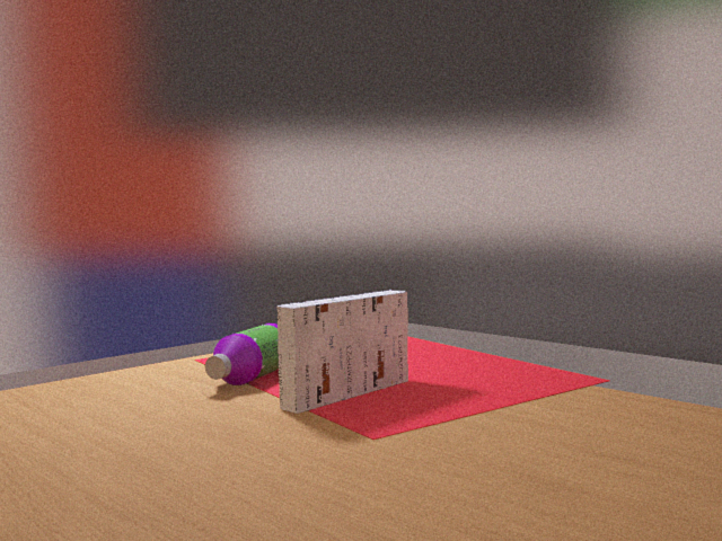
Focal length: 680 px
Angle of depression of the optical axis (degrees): 5
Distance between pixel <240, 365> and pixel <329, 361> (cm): 13.7
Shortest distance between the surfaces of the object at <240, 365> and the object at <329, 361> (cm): 9.7
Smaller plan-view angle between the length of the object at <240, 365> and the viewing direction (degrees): 22
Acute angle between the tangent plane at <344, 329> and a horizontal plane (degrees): 90
